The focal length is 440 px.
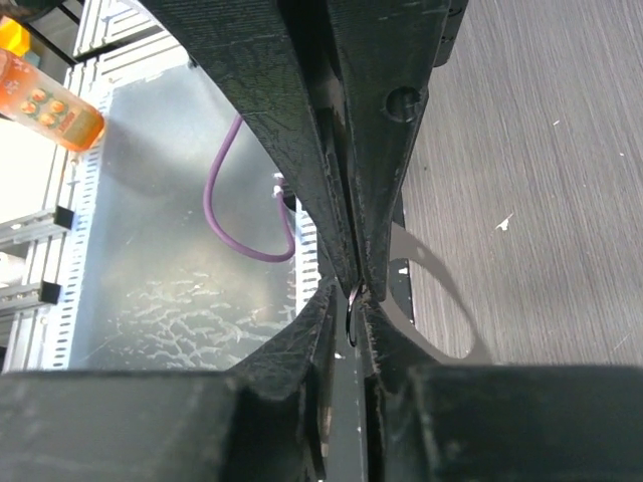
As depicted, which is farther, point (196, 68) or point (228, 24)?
point (196, 68)

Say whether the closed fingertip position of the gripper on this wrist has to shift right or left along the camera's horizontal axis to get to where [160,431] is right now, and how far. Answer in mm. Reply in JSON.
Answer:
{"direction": "left", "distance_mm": 20}

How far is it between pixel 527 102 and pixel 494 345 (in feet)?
0.849

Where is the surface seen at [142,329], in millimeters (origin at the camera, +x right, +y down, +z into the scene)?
(-224, 112, 560)

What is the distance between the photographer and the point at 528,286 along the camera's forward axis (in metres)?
0.391

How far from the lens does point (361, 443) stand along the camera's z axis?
1.334ft

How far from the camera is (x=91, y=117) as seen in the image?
689 millimetres

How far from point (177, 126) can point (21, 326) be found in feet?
1.203

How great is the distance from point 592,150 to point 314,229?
29.8 cm

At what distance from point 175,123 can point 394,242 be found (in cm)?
39.5

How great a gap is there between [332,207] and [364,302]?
32 millimetres

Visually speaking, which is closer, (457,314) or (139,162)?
(457,314)

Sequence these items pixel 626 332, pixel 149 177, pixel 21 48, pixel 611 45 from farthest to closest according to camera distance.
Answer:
pixel 21 48, pixel 149 177, pixel 611 45, pixel 626 332

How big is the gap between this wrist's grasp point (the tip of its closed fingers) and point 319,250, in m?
0.342

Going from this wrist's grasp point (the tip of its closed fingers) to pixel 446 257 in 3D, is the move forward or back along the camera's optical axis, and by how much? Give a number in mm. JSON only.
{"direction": "forward", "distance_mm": 283}

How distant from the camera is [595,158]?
0.402m

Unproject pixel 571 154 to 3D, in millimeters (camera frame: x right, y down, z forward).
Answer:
(248, -86, 413)

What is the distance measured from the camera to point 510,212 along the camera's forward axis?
42.0 centimetres

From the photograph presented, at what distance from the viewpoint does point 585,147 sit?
0.409 metres

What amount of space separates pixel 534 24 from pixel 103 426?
572 millimetres

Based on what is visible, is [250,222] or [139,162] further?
[139,162]

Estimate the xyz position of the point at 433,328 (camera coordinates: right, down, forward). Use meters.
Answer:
(0.110, 0.086, 0.415)

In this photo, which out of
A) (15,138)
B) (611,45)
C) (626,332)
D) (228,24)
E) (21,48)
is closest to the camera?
(228,24)

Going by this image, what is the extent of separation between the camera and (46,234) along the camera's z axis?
0.685 m

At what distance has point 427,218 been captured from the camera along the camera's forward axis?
454mm

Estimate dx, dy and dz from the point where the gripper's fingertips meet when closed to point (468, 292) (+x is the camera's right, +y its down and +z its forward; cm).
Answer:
(13.6, 3.0, 26.4)

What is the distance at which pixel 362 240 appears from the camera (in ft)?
0.423
